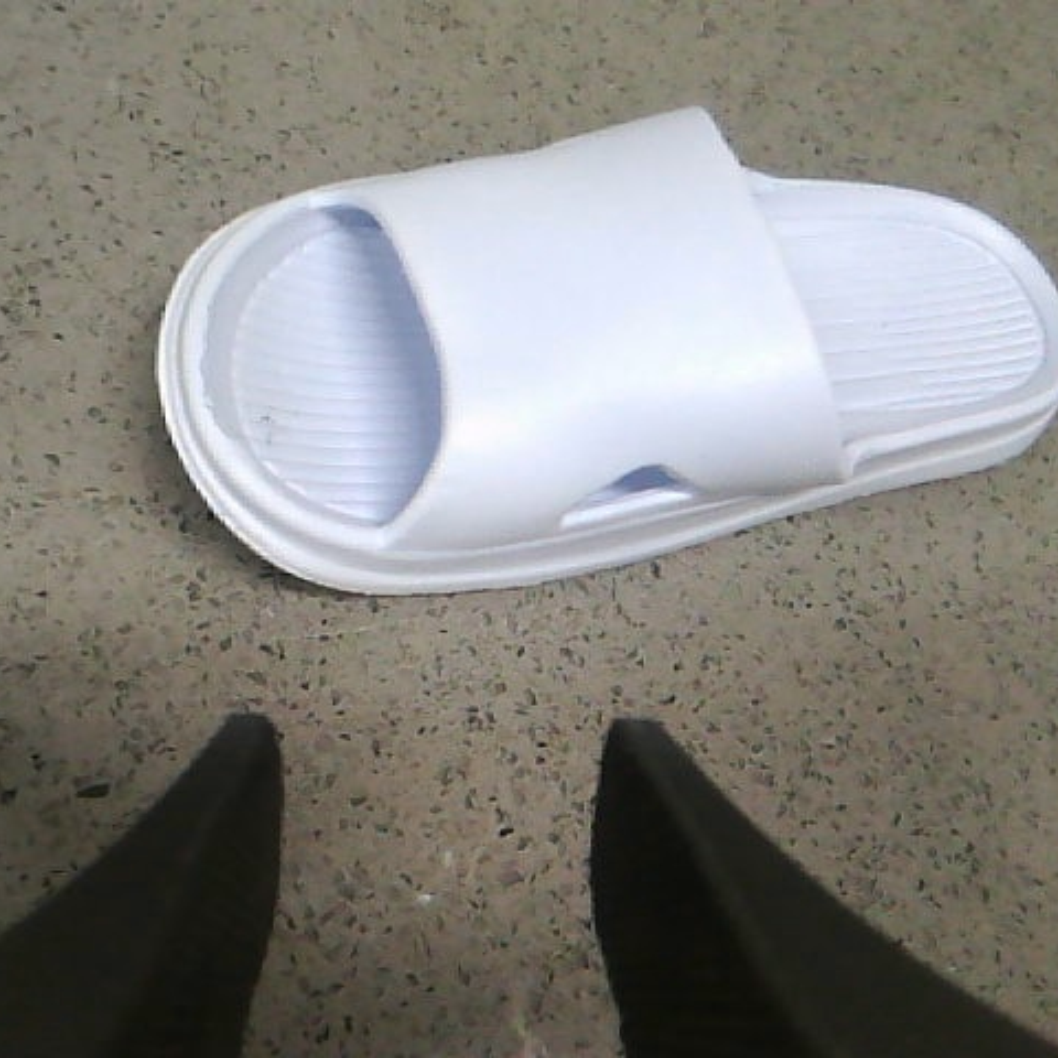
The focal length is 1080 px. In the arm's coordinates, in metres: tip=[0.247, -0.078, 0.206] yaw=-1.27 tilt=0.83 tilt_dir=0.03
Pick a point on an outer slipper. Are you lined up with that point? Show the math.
Outer slipper: at (611, 347)
Going straight down, the gripper lands at: (279, 872)
Offset right in the image ≈ 0.047 m
Offset up in the image ≈ 0.093 m
Image right, in the arm's axes = (cos(yaw), sin(yaw)) = (cos(-1.27), sin(-1.27)) = (0.296, -0.955)
Image up, in the arm's axes = (-sin(yaw), cos(yaw)) = (0.955, 0.296)
Move = offset right × image right + offset up × image up = 0.047 × (0.296, -0.955) + 0.093 × (0.955, 0.296) = (0.103, -0.017) m
New position = tip + move = (0.247, -0.078) + (0.103, -0.017) = (0.350, -0.095) m
Distance to move = √(0.103² + (-0.017)²) = 0.104 m
Lined up (within 0.02 m)? 0.104 ≥ 0.02, so no
